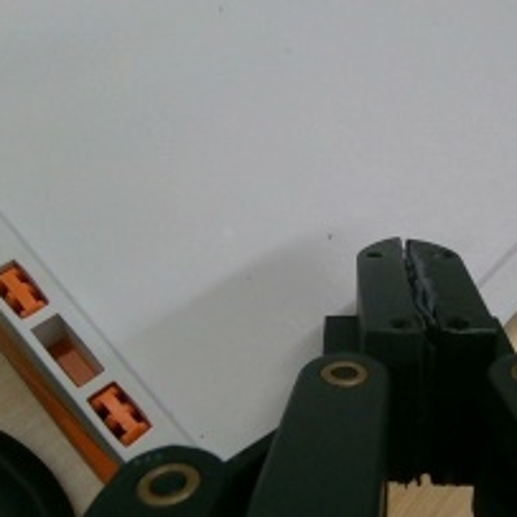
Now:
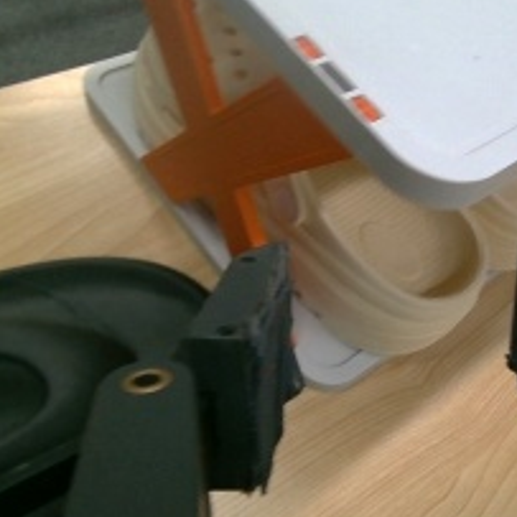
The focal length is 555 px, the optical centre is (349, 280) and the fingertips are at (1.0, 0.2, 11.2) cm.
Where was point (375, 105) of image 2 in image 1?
[135, 404]
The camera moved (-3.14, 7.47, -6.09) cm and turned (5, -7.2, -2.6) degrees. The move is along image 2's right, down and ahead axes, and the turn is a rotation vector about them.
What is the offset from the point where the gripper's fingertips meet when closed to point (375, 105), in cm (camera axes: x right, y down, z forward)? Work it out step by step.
In image 1: (135, 404)
Lens distortion: small
Corrected for the turn = (135, 404) rotated by (-5, 7.2, 2.6) degrees = (202, 442)
Shift in y = 442 - 105 = 337 px
Pixels from centre = 442 - 280 = 162 px
Depth = (focal length * move down - pixels from centre * move ahead) / shift = (555 * 7.47 - 162 * (-6.09)) / 337 = (4145.85 - (-986.58)) / 337 = 5132.43 / 337 = 15.2 cm
Right of the camera = (x - centre x) * depth / focal length = (375 - 349) * 15.2 / 555 = 0.7 cm
Down from the camera = (y - centre y) * depth / focal length = (105 - 280) * 15.2 / 555 = -4.8 cm
From the fingertips = (right, down, depth) - fingertips = (0.7, -4.8, 15.2) - (1.0, 0.2, 11.2) = (-0.3, -5.0, 4.0) cm
Between the fingers? no
